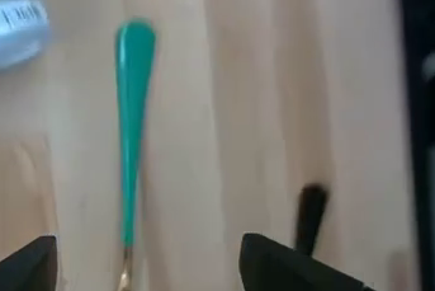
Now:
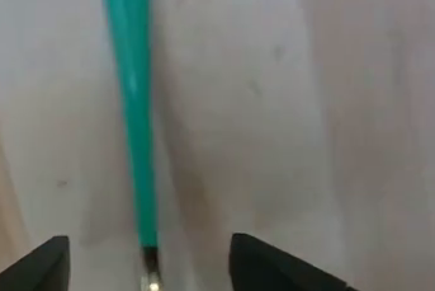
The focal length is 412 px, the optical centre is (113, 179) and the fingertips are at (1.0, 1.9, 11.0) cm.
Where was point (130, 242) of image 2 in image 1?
[115, 244]
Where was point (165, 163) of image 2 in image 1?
[140, 201]
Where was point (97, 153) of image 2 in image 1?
[103, 191]
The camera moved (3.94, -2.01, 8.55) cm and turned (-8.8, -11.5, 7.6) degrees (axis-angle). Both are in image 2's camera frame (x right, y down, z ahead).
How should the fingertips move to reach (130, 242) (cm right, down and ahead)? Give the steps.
Same point in image 1: (115, 244)
Lens distortion: small
Without the rotation = (115, 244) rotated by (8.8, 11.5, -7.6) degrees = (203, 175)
Shift in x = 203 - 130 = 73 px
Pixels from centre = 203 - 113 = 90 px
Depth = (focal length * move right - pixels from centre * move ahead) / shift = (412 * 3.94 - 90 * 8.55) / 73 = (1623.28 - 769.5) / 73 = 853.78 / 73 = 11.7 cm
Right of the camera = (x - centre x) * depth / focal length = (130 - 113) * 11.7 / 412 = 0.5 cm
Down from the camera = (y - centre y) * depth / focal length = (242 - 179) * 11.7 / 412 = 1.8 cm
From the fingertips = (right, down, depth) - fingertips = (0.5, 1.8, 11.7) - (1.0, 1.9, 11.0) = (-0.5, -0.1, 0.7) cm
Between the fingers? maybe
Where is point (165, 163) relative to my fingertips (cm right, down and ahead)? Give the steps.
Same point in image 1: (140, 201)
Lens distortion: small
Without the rotation = (140, 201) rotated by (8.8, 11.5, -7.6) degrees = (224, 128)
Shift in x = 224 - 165 = 59 px
Pixels from centre = 224 - 113 = 111 px
Depth = (focal length * move right - pixels from centre * move ahead) / shift = (412 * 3.94 - 111 * 8.55) / 59 = (1623.28 - 949.05) / 59 = 674.23 / 59 = 11.4 cm
Right of the camera = (x - centre x) * depth / focal length = (165 - 113) * 11.4 / 412 = 1.4 cm
Down from the camera = (y - centre y) * depth / focal length = (163 - 179) * 11.4 / 412 = -0.4 cm
From the fingertips = (right, down, depth) - fingertips = (1.4, -0.4, 11.4) - (1.0, 1.9, 11.0) = (0.4, -2.3, 0.4) cm
Between the fingers? no
